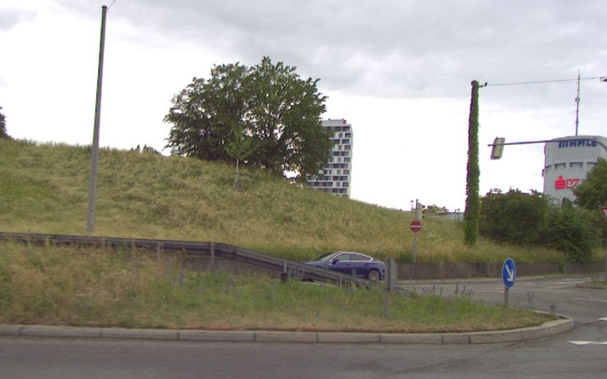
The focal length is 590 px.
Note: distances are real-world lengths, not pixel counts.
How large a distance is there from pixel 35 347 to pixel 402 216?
37.3 metres

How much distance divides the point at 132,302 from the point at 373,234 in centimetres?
2579

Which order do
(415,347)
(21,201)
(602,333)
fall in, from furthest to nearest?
(21,201)
(602,333)
(415,347)

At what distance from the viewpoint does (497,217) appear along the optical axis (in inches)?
1709

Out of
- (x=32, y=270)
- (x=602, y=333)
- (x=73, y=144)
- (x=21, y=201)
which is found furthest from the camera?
(x=73, y=144)

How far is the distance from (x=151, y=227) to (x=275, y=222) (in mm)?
7979

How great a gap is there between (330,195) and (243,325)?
1347 inches

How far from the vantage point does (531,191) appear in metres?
44.1

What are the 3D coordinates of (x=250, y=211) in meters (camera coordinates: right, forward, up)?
(-3.09, 33.78, -1.18)

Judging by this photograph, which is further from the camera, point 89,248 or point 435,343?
point 89,248

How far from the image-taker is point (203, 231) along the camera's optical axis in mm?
28064

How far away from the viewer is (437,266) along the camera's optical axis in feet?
105

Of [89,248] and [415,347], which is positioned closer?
[415,347]

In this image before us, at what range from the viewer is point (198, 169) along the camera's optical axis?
39788 mm

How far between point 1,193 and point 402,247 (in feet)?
68.3

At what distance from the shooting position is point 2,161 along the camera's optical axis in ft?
110

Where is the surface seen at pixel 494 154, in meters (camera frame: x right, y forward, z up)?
(8.65, 29.67, 1.50)

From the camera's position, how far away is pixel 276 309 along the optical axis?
35.7 ft

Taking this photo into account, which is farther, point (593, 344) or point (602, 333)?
point (602, 333)

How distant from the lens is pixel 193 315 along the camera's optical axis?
32.3ft

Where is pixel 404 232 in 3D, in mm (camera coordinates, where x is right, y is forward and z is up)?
(5835, 36317, -2528)

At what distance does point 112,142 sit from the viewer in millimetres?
43560

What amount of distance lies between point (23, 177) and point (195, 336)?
1030 inches
